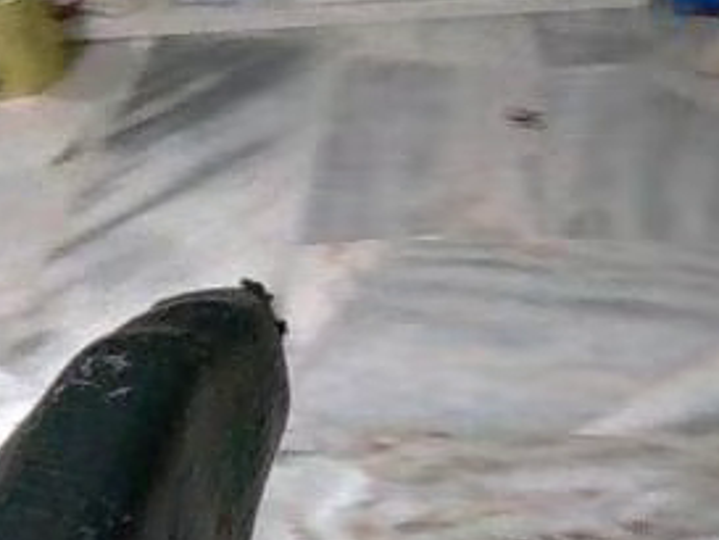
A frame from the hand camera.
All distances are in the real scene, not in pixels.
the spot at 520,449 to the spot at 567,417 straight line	6 centimetres.
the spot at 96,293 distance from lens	126 centimetres.
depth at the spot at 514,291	116 centimetres.
